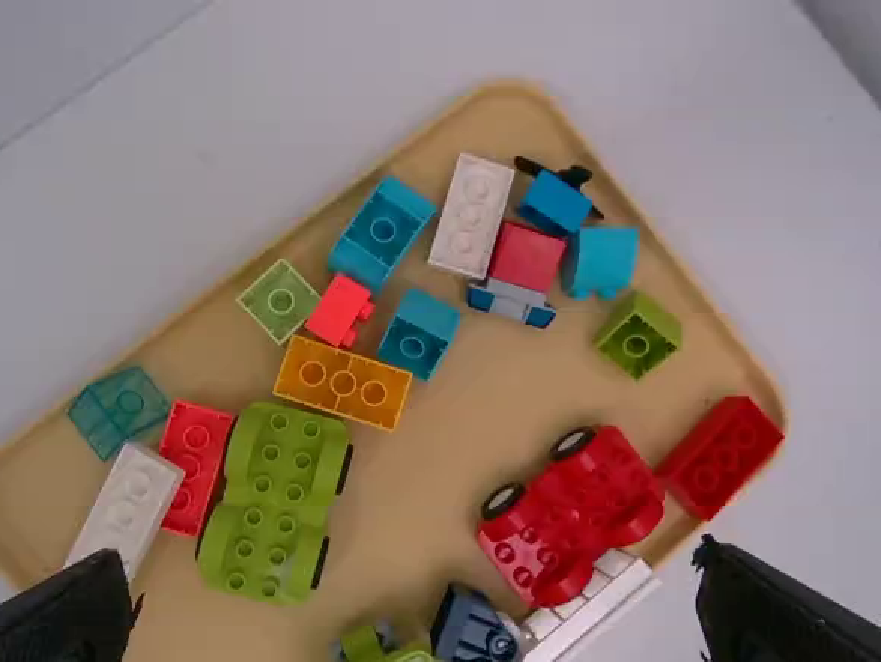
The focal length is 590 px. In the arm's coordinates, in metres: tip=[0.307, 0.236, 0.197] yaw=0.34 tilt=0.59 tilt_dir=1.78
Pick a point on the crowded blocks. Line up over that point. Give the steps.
Crowded blocks: pixel (343, 384)
Spot straight below the gripper: (379, 484)
Offset right in the picture ≈ -0.019 m
Offset up in the picture ≈ 0.052 m
Picture right, in the arm's axes = (cos(yaw), sin(yaw)) = (cos(0.34), sin(0.34)) = (0.943, 0.333)
Picture up, in the arm's axes = (-sin(yaw), cos(yaw)) = (-0.333, 0.943)
Move = offset right × picture right + offset up × picture up = -0.019 × (0.943, 0.333) + 0.052 × (-0.333, 0.943) = (-0.035, 0.043) m
Target = tip + move = (0.307, 0.236) + (-0.035, 0.043) = (0.272, 0.279) m
Length of the move = √((-0.035)² + 0.043²) = 0.055 m
Lined up already (within 0.02 m)? 0.055 ≥ 0.02, so no
